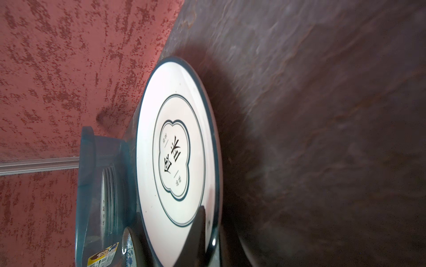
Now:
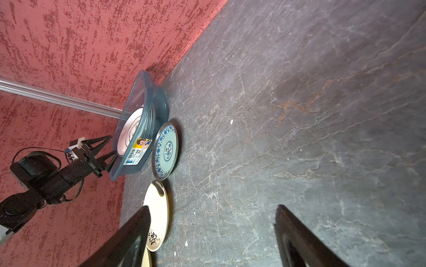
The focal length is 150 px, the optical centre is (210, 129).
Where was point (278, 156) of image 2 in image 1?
out of view
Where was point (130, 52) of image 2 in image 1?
[55, 105]
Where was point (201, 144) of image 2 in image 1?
out of view
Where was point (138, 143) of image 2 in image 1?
[96, 257]
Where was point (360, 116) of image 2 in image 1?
out of view
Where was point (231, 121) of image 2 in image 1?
out of view
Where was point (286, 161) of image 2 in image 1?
out of view
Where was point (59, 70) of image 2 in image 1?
out of view
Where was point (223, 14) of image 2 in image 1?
[188, 15]
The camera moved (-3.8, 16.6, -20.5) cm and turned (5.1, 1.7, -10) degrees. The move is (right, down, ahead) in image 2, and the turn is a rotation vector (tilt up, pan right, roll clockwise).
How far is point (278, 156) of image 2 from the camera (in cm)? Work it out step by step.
Same point in image 1: out of view, so can't triangulate
Depth ≈ 19.6 cm
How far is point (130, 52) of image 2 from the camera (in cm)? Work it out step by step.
Same point in image 1: (55, 105)
Lens distortion: small, but non-square pixels can throw off triangulation
Depth ≈ 49.3 cm
